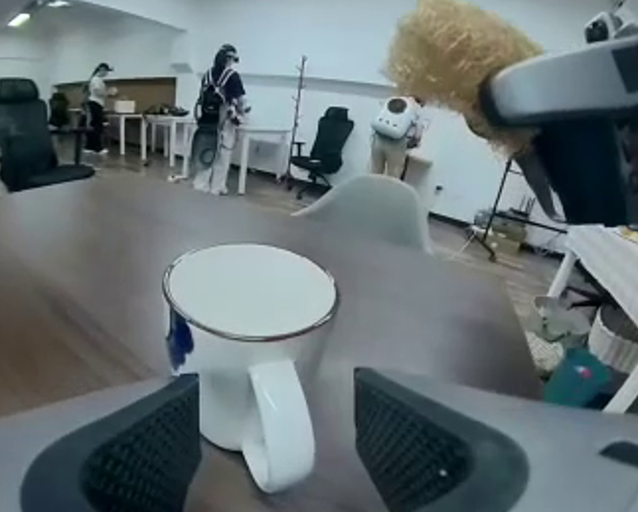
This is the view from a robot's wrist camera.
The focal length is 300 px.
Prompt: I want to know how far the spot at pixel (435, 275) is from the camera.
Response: From the viewpoint of this photo, the spot at pixel (435, 275) is 394mm away.

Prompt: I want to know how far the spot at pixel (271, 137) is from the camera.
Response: From the viewpoint of this photo, the spot at pixel (271, 137) is 4009mm away.

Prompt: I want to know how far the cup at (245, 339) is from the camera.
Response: From the viewpoint of this photo, the cup at (245, 339) is 100mm away.

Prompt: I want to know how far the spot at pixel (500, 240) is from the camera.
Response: From the viewpoint of this photo, the spot at pixel (500, 240) is 3129mm away.

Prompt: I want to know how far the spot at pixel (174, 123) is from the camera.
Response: From the viewpoint of this photo, the spot at pixel (174, 123) is 3692mm away.

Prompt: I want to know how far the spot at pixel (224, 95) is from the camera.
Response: From the viewpoint of this photo, the spot at pixel (224, 95) is 2508mm away.

